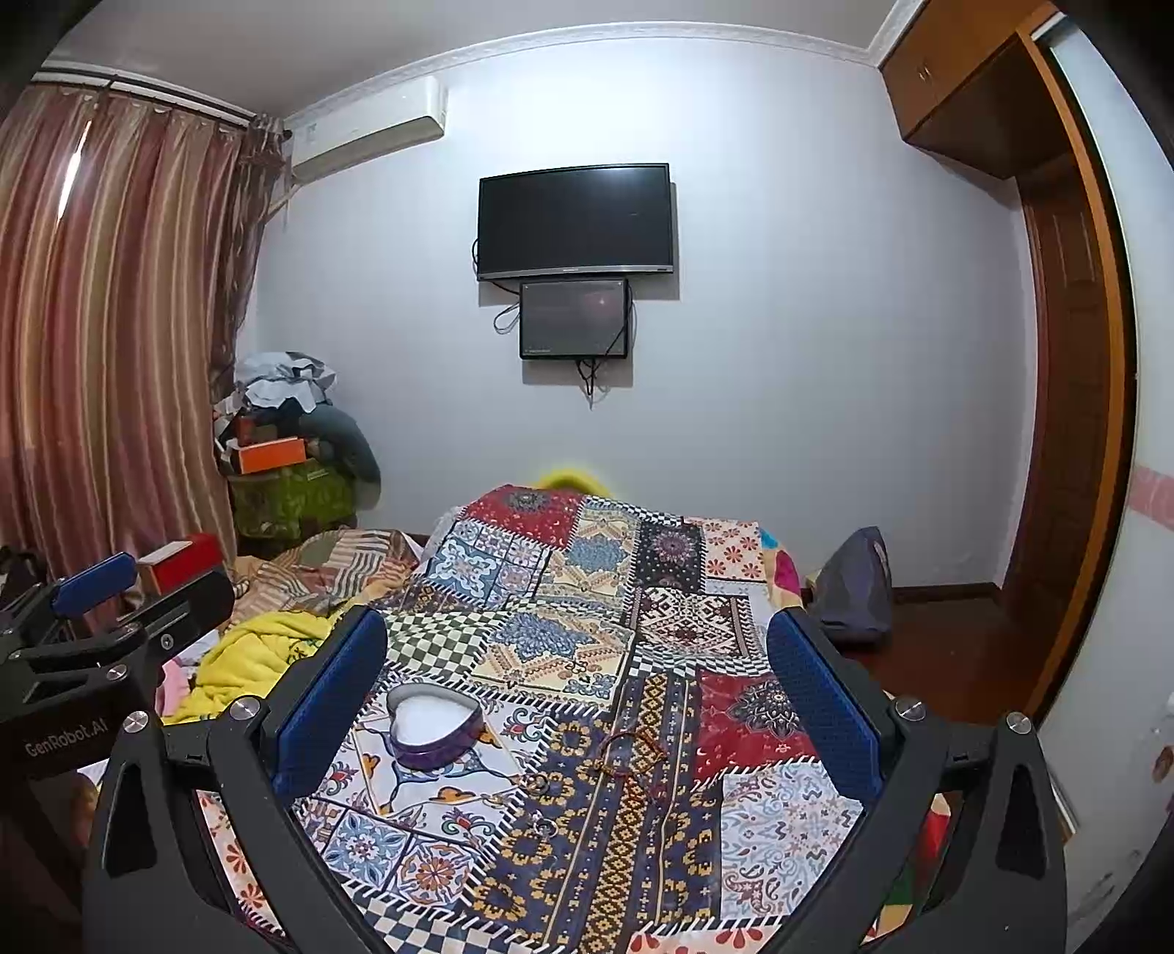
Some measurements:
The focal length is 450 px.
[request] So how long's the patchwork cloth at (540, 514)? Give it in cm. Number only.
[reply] 22.3
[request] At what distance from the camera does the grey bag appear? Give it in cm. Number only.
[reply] 137.6
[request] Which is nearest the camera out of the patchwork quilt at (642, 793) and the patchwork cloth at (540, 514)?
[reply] patchwork quilt
